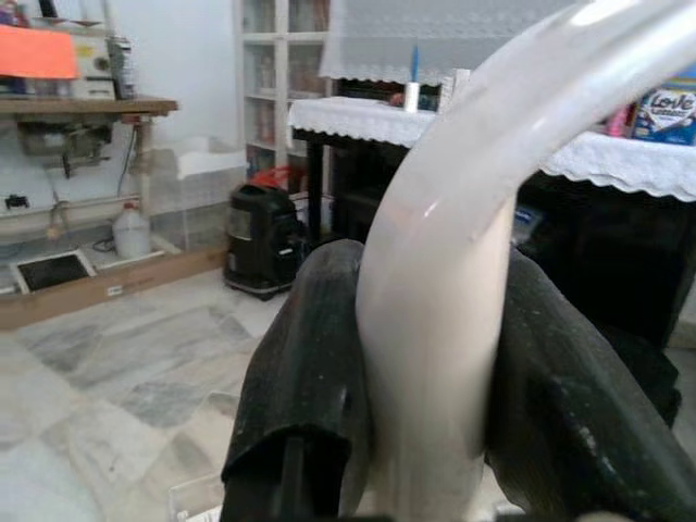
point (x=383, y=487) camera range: 7.2 centimetres.
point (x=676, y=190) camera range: 98.6 centimetres.
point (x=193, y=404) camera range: 116.4 centimetres.
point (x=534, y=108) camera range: 7.6 centimetres.
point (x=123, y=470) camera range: 97.3 centimetres.
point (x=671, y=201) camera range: 102.6 centimetres.
